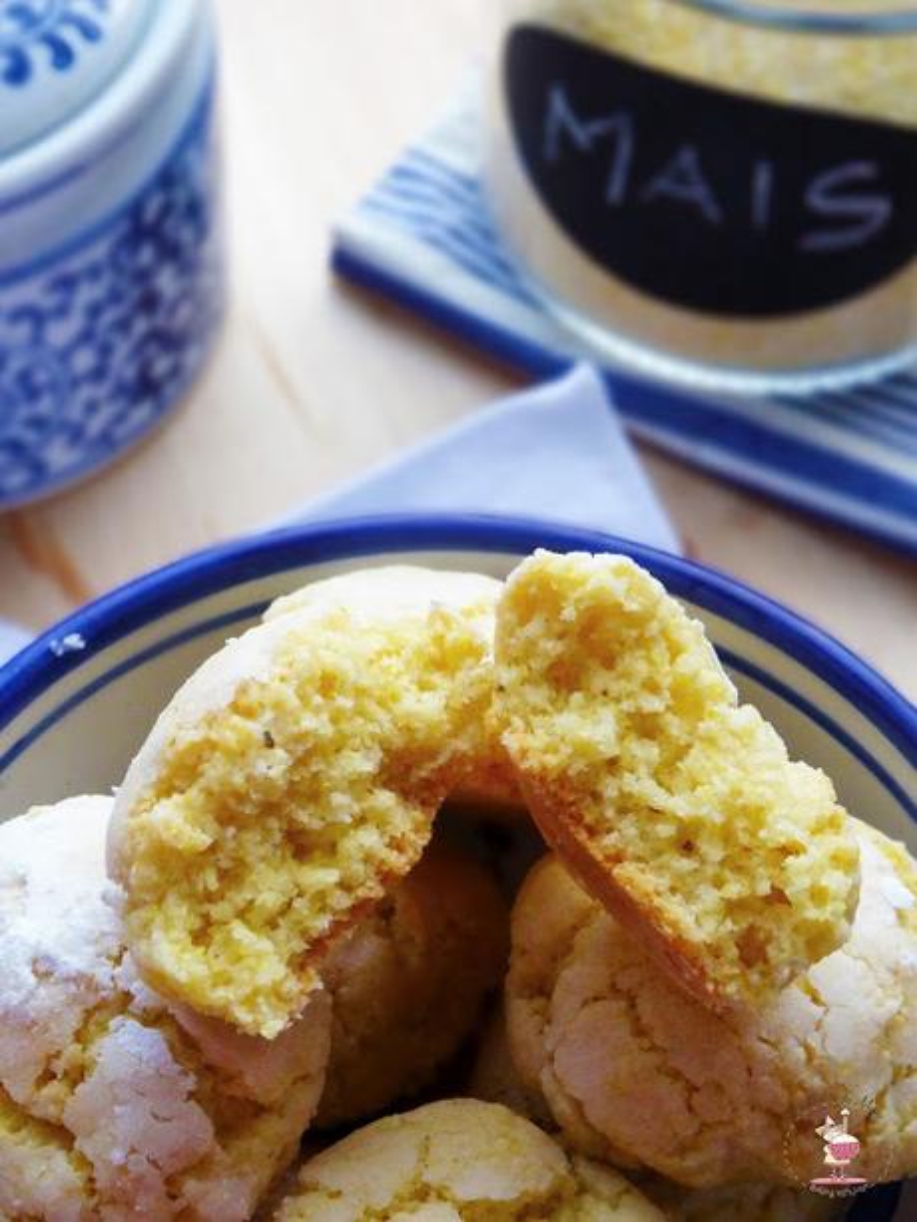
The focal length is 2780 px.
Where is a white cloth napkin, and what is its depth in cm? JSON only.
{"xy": [519, 469], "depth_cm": 58.0}
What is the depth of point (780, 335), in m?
0.595
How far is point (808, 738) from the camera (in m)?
0.449
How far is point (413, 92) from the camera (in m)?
0.679
